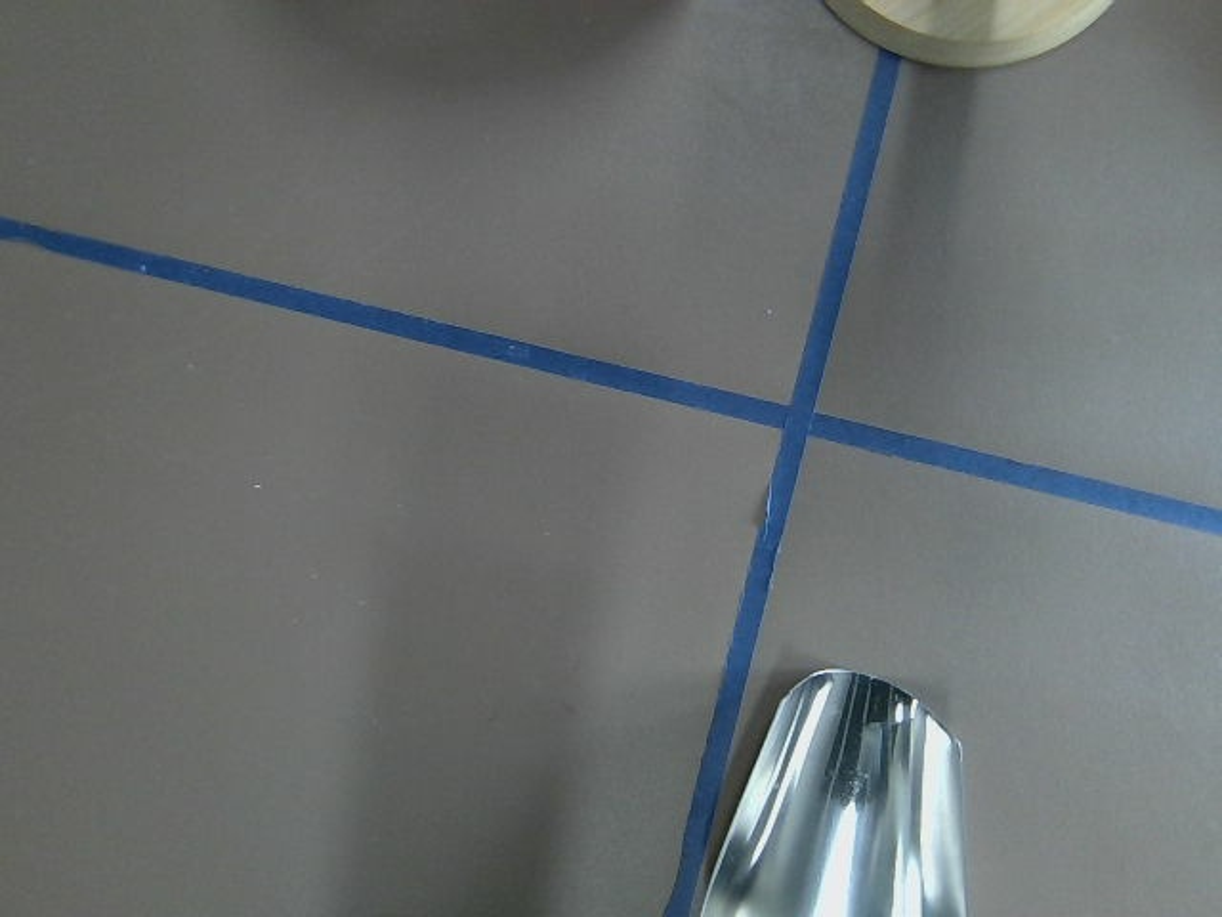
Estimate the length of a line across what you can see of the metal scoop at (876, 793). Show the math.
True size: about 8.4 cm
Edge pixels: (743, 793), (961, 793)
Apparent size = 961 - 743 = 218 px
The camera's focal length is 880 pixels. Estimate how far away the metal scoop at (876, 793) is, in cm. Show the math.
Depth = focal length * true size / apparent size = 880 * 8.4 / 218 = 33.9 cm
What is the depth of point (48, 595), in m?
0.378
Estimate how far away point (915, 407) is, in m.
0.362
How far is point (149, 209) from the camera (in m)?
0.382
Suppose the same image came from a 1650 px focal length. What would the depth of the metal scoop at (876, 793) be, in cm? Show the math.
Depth = focal length * true size / apparent size = 1650 * 8.4 / 218 = 63.6 cm
